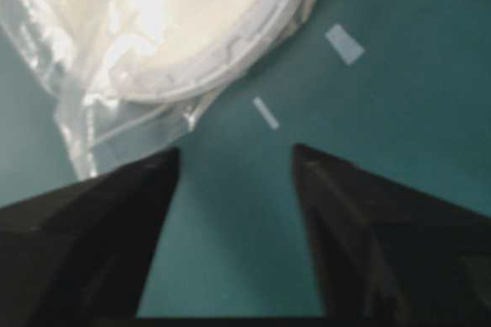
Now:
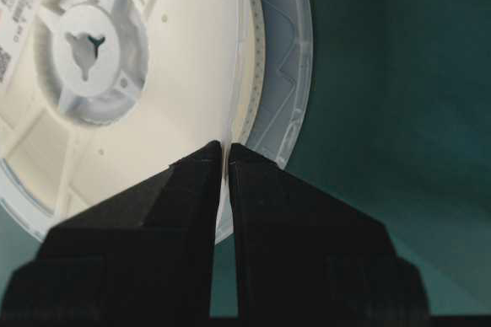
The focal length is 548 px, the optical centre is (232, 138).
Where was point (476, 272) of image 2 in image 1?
out of view
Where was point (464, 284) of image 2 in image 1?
out of view
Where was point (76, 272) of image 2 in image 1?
on the gripper
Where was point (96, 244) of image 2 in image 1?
on the gripper
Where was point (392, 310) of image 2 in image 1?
on the gripper
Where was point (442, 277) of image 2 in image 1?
out of view
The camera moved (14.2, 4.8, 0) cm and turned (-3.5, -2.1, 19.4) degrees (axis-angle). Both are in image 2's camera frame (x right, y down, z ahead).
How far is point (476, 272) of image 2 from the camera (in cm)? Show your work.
Same point in image 1: out of view, so can't triangulate
Depth by eye ≈ 15.7 cm
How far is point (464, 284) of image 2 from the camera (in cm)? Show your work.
Same point in image 1: out of view, so can't triangulate
Depth by eye ≈ 15.9 cm
